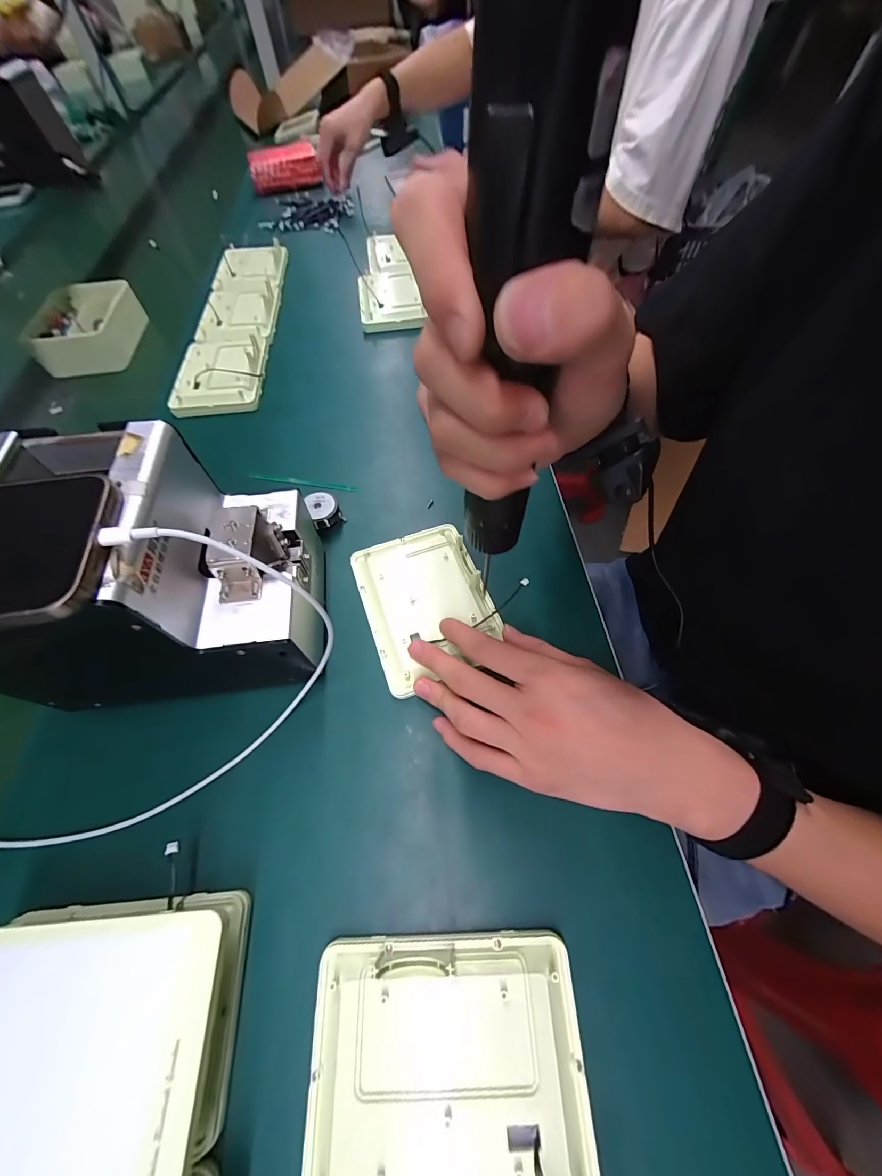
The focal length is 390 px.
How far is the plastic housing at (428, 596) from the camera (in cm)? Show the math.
Endpoints: (365, 548), (412, 697)
Real size ≈ 12.7 cm
Size in pixels = sqrt((412 - 365)^2 + (697 - 548)^2) = 156 px
Depth = focal length * real size / size in pixels = 390 * 12.7 / 156 = 31.8 cm
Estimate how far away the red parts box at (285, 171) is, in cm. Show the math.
Endpoints: (250, 176), (319, 161)
Real size ≈ 14.0 cm
Size in pixels = sqrt((319 - 250)^2 + (176 - 161)^2) = 71 px
Depth = focal length * real size / size in pixels = 390 * 14.0 / 71 = 76.9 cm
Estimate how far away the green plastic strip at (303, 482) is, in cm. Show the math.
Endpoints: (249, 475), (356, 490)
Real size ≈ 11.2 cm
Size in pixels = sqrt((356 - 249)^2 + (490 - 475)^2) = 108 px
Depth = focal length * real size / size in pixels = 390 * 11.2 / 108 = 40.4 cm
